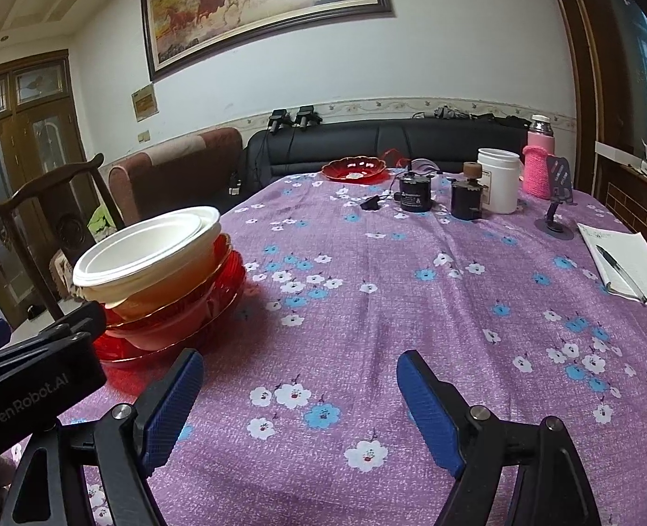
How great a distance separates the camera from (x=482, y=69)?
1234 millimetres

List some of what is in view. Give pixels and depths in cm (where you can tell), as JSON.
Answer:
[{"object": "pink flask", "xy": [541, 156]}, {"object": "separate red dish", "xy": [354, 169], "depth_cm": 73.9}, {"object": "phone stand", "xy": [555, 212]}, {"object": "purple flowered cloth", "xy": [397, 288], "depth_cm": 30.1}, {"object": "white jar", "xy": [498, 179], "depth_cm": 42.0}]

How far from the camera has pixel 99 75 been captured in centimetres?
177.3

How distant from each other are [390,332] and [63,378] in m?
0.236

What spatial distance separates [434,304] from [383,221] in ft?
0.691

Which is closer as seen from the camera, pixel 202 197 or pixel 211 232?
pixel 211 232

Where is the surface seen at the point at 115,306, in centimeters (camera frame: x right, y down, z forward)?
(-14.3, 2.9, 16.1)

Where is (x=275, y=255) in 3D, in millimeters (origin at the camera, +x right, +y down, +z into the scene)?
(-66, -10, 391)

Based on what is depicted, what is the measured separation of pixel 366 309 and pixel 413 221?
0.213 metres

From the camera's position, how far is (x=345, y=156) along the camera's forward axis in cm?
150.0

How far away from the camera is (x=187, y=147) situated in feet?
4.510

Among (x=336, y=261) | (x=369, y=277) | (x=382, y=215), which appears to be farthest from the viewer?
(x=382, y=215)

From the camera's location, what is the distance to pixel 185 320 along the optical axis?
0.661 feet

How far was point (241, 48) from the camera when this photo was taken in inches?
59.76

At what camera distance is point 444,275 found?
299mm

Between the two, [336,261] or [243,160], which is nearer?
[336,261]

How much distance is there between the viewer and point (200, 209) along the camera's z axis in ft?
0.882

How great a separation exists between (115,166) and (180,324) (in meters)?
1.287
